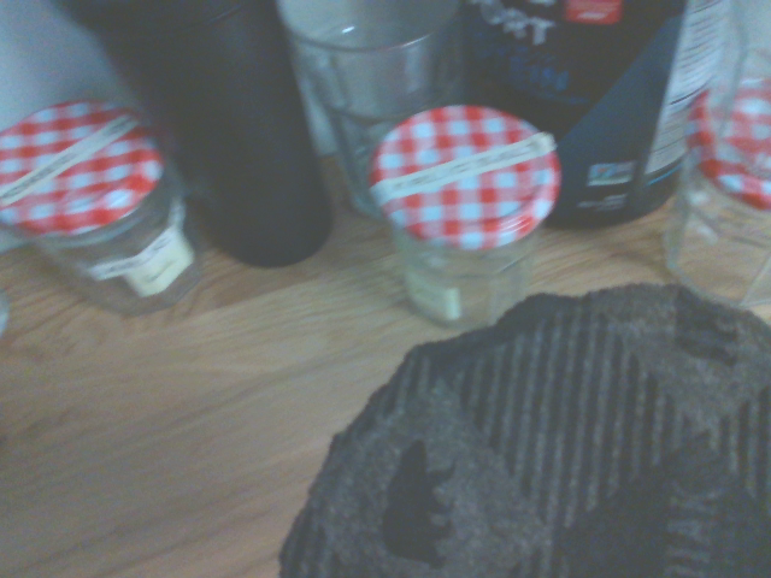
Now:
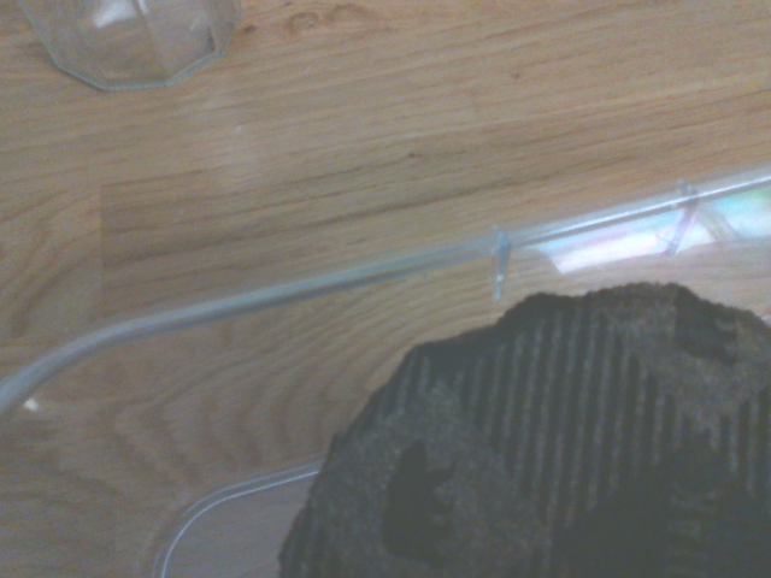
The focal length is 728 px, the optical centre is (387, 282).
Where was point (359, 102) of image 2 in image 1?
[65, 509]
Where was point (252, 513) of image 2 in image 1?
out of view
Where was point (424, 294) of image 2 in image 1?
out of view
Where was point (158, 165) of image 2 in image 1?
out of view
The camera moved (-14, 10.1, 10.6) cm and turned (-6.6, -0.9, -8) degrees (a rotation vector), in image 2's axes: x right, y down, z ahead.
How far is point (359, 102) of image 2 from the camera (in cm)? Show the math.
Same point in image 1: (65, 509)
Lens distortion: small
Corrected for the turn = (65, 509) rotated by (6.6, 0.9, 8) degrees = (65, 375)
Parallax in x = 65 - 359 = -294 px
Pixels from centre = 65 - 387 = -322 px
Depth = (focal length * move right - pixels from centre * move ahead) / parallax = (728 * (-14) - (-322) * 10.6) / (-294) = (-10192 - (-3413.2)) / (-294) = -6778.8 / (-294) = 23.1 cm
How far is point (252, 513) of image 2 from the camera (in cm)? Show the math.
Same point in image 1: out of view, so can't triangulate
Depth by eye: about 17.8 cm
